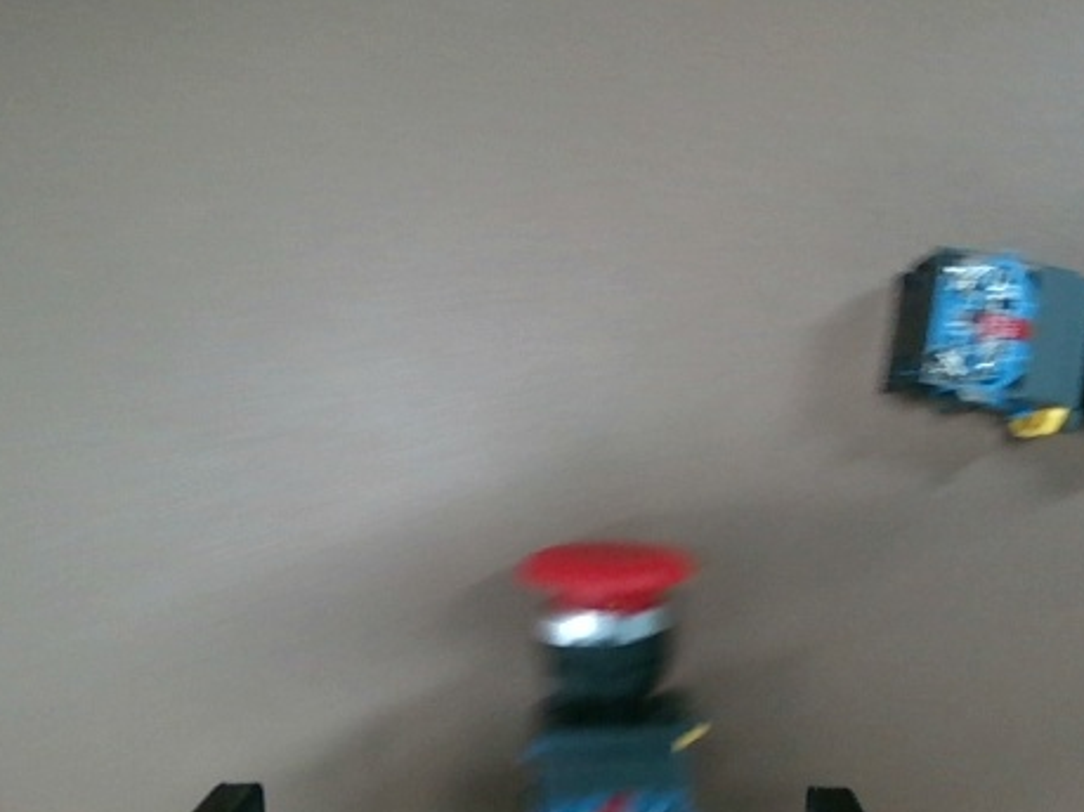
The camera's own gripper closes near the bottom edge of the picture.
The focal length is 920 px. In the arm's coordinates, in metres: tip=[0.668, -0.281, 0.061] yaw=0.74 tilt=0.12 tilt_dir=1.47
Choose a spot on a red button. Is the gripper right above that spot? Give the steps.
Red button: pixel (610, 737)
Where the gripper would land: (533, 740)
Offset right in the image ≈ 0.018 m
Offset up in the image ≈ 0.000 m
Image right, in the arm's axes = (cos(yaw), sin(yaw)) = (cos(0.74), sin(0.74)) = (0.738, 0.674)
Image up, in the arm's axes = (-sin(yaw), cos(yaw)) = (-0.674, 0.738)
Move = offset right × image right + offset up × image up = 0.018 × (0.738, 0.674) + 0.000 × (-0.674, 0.738) = (0.013, 0.012) m
Goal = tip + move = (0.668, -0.281) + (0.013, 0.012) = (0.681, -0.269) m
Distance to move = √(0.013² + 0.012²) = 0.018 m
Lined up (within 0.02 m)? 0.018 < 0.02, so yes
